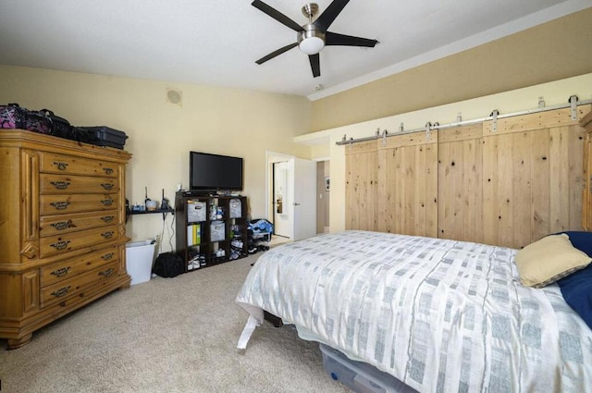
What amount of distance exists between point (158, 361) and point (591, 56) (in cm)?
475

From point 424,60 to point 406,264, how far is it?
10.9 feet

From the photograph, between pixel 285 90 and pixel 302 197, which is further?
pixel 302 197

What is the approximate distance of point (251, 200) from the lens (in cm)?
442

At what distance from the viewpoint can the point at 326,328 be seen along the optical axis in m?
1.29

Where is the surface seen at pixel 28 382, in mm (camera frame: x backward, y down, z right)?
(-1431, 1124, -1619)

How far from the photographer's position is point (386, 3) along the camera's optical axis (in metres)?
2.20

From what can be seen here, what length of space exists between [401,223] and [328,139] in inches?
87.4

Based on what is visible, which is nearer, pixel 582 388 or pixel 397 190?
pixel 582 388

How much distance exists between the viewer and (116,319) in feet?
6.99

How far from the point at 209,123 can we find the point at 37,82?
1.90 m

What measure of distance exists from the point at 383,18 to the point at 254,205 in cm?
332

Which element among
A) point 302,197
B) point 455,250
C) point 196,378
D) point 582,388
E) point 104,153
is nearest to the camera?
point 582,388

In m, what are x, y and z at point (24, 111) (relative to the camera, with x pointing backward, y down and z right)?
(-1.85, -0.66, -2.12)

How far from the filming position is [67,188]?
2.10 meters

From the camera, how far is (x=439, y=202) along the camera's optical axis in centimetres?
314

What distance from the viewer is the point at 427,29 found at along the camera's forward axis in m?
2.67

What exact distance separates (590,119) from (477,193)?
1.17 meters

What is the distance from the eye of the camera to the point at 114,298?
255cm

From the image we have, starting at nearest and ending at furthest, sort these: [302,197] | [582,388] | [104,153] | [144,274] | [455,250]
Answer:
1. [582,388]
2. [455,250]
3. [104,153]
4. [144,274]
5. [302,197]

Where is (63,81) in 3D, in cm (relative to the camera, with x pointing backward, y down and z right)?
(-272, -132, -267)

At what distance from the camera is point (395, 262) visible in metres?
1.46

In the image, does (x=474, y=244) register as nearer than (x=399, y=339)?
No
